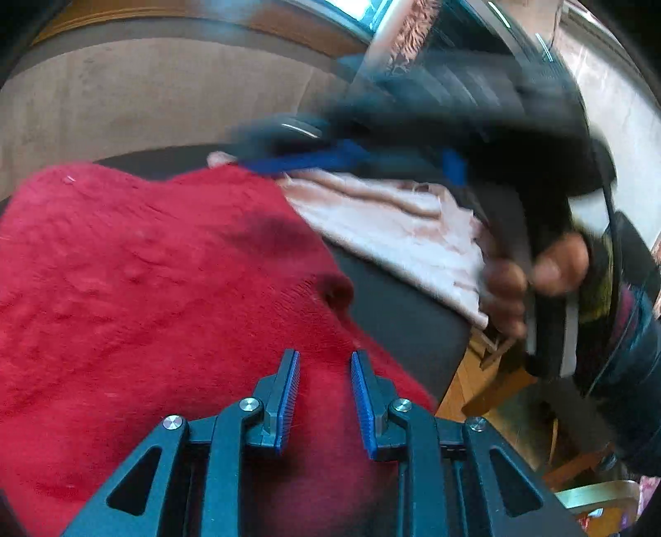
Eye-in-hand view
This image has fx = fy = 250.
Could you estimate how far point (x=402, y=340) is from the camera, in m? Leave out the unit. 0.264
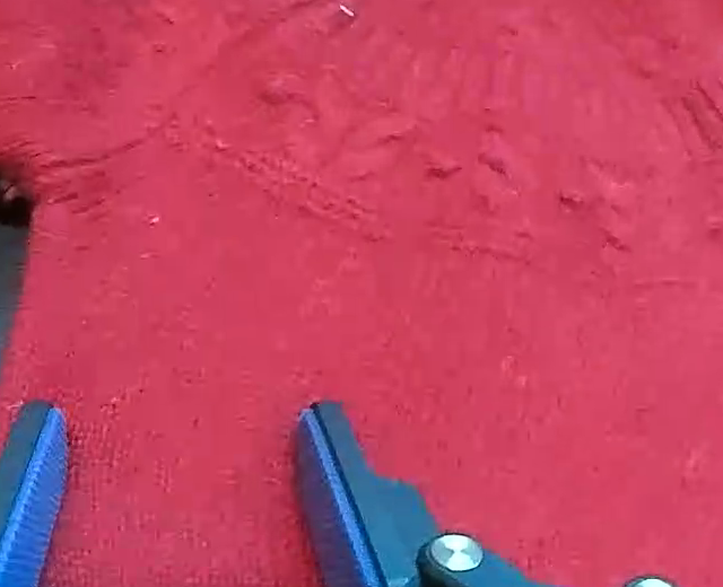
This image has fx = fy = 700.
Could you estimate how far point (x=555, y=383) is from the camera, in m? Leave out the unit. 0.145
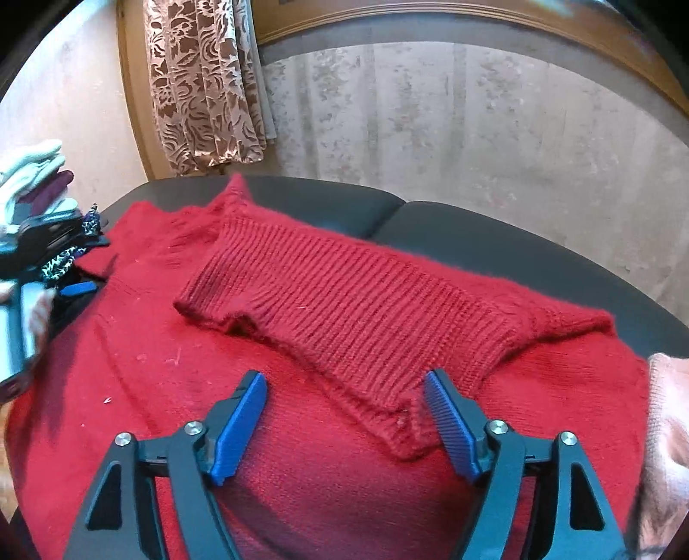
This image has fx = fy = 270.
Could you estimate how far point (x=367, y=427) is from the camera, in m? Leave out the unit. 0.100
